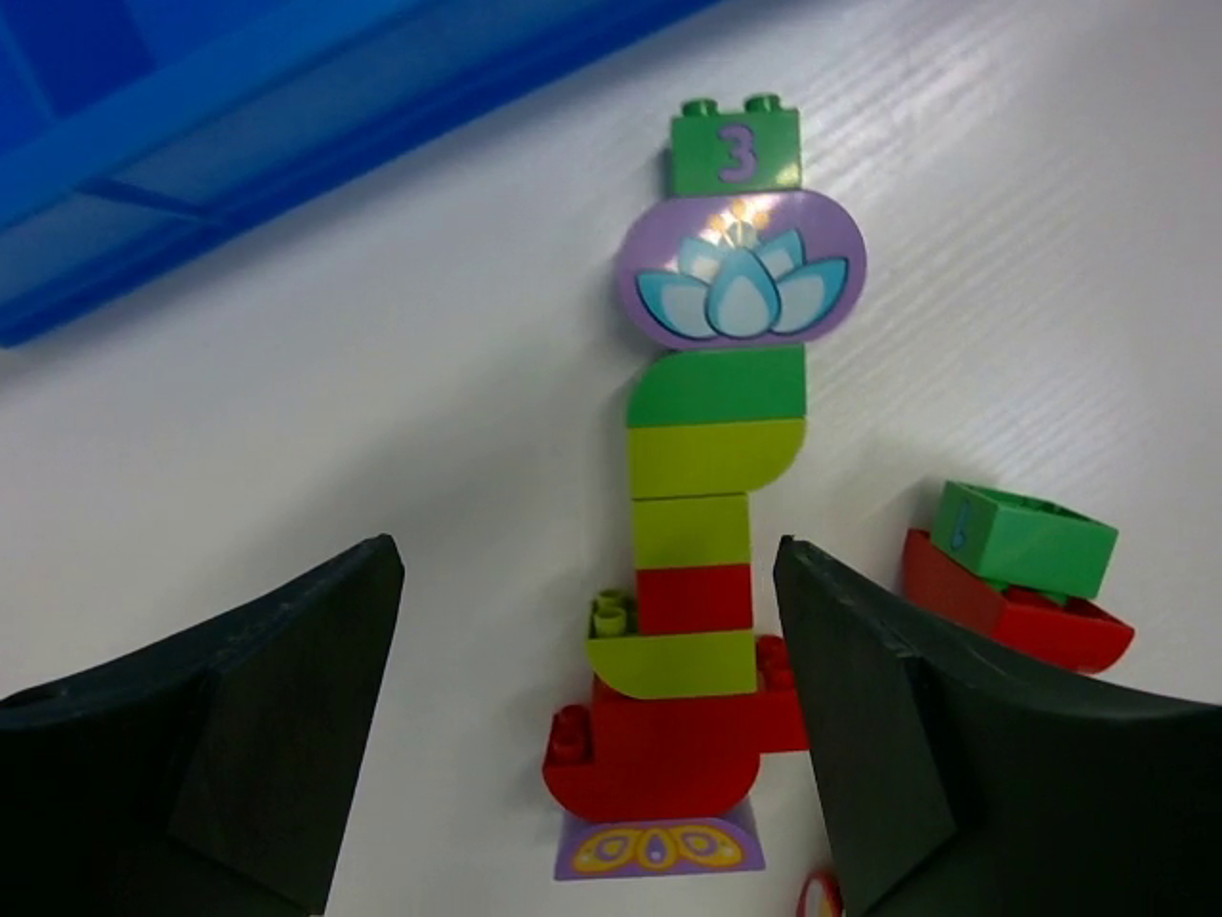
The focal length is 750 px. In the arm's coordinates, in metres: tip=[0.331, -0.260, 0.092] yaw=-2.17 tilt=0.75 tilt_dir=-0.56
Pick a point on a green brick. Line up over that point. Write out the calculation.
Green brick: at (1016, 539)
Going straight down, the gripper lands at: (605, 486)
Offset right in the image ≈ 0.104 m
Offset up in the image ≈ -0.007 m
Image right, in the arm's axes = (cos(yaw), sin(yaw)) = (cos(-2.17), sin(-2.17)) = (-0.564, -0.826)
Image up, in the arm's axes = (-sin(yaw), cos(yaw)) = (0.826, -0.564)
Move = offset right * image right + offset up * image up = 0.104 * (-0.564, -0.826) + (-0.007) * (0.826, -0.564) = (-0.064, -0.082) m
New position = tip + move = (0.331, -0.260) + (-0.064, -0.082) = (0.267, -0.342) m
Length of the move = sqrt((-0.064)^2 + (-0.082)^2) = 0.104 m
Lined up already (within 0.02 m)? 0.104 >= 0.02, so no
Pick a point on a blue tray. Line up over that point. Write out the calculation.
Blue tray: at (167, 125)
Going straight down, the gripper lands at: (605, 486)
Offset right in the image ≈ -0.076 m
Offset up in the image ≈ 0.081 m
Image right, in the arm's axes = (cos(yaw), sin(yaw)) = (cos(-2.17), sin(-2.17)) = (-0.564, -0.826)
Image up, in the arm's axes = (-sin(yaw), cos(yaw)) = (0.826, -0.564)
Move = offset right * image right + offset up * image up = -0.076 * (-0.564, -0.826) + 0.081 * (0.826, -0.564) = (0.110, 0.017) m
New position = tip + move = (0.331, -0.260) + (0.110, 0.017) = (0.441, -0.243) m
Length of the move = sqrt(0.110^2 + 0.017^2) = 0.111 m
Lined up already (within 0.02 m)? 0.111 >= 0.02, so no
